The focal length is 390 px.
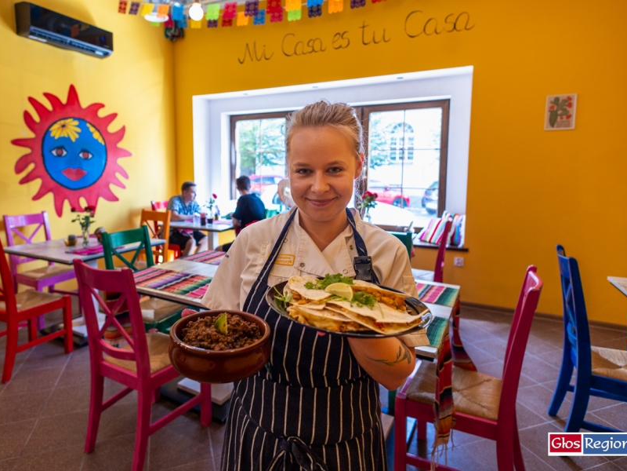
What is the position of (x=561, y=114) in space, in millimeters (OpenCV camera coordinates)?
(2293, -1119, 3642)

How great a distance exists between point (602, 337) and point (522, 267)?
34.1 inches

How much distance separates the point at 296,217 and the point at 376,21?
3.99 m

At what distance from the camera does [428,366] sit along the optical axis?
73.5 inches

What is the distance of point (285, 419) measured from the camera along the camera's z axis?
3.26 ft

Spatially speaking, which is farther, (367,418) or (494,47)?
(494,47)

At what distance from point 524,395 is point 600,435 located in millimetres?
484

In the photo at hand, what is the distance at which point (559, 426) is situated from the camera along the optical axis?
2.21 m

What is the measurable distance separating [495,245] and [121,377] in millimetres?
3591

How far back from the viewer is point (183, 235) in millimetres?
5183

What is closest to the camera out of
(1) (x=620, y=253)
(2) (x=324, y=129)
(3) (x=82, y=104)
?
(2) (x=324, y=129)

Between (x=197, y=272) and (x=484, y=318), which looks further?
(x=484, y=318)

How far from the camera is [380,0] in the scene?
13.1ft

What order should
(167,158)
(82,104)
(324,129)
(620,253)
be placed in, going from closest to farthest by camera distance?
1. (324,129)
2. (620,253)
3. (82,104)
4. (167,158)

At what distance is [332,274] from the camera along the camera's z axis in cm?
105

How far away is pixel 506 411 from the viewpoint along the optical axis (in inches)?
58.4

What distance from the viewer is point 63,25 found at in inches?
156

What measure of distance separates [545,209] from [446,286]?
85.7 inches

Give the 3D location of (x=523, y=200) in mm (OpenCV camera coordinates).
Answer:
(2070, -343, 3870)

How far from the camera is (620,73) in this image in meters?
3.44

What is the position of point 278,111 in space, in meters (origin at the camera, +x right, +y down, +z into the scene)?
(-0.50, -1.78, 5.60)

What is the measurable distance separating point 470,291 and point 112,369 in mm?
3524

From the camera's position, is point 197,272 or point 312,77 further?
point 312,77
